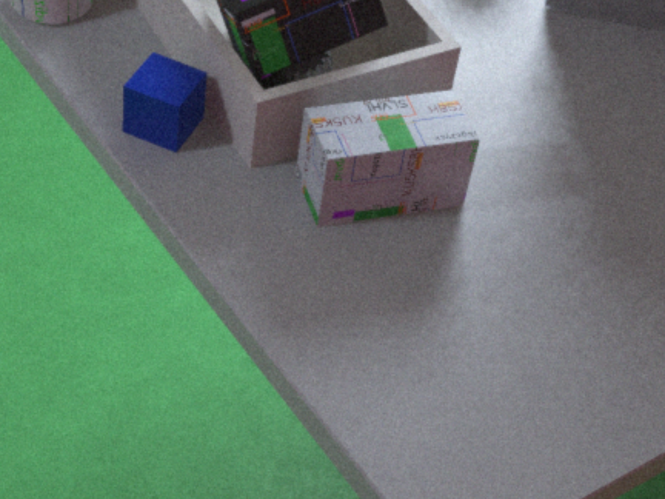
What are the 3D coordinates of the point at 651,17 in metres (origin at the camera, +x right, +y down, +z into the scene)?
(0.311, -0.226, 1.487)

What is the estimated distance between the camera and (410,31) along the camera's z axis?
1.375 metres

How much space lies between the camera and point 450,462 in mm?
1113

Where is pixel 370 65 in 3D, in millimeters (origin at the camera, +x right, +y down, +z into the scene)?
(32, -156, 1296)

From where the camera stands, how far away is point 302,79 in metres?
1.338

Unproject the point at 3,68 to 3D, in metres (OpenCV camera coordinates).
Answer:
(-0.571, -0.315, 2.647)

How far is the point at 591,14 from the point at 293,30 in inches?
14.09

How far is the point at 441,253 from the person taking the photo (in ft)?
4.127

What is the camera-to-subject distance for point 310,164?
4.115 ft

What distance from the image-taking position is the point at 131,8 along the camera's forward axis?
1431mm

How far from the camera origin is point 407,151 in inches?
48.33

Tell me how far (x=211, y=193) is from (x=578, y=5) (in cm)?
44.5

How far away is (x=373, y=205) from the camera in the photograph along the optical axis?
1.263m

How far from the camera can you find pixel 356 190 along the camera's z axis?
4.077ft
